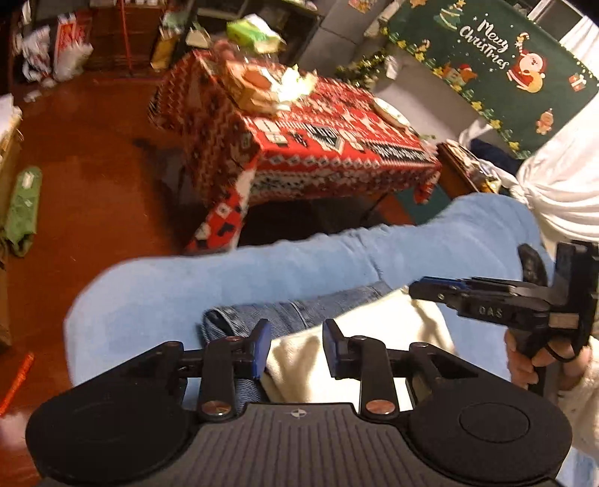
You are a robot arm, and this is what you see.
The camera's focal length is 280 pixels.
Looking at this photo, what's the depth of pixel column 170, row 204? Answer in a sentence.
It's about 97 centimeters away.
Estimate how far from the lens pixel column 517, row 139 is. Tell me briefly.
Maybe 121 centimeters.
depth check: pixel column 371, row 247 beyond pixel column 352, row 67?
no
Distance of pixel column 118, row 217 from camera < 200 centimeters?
yes
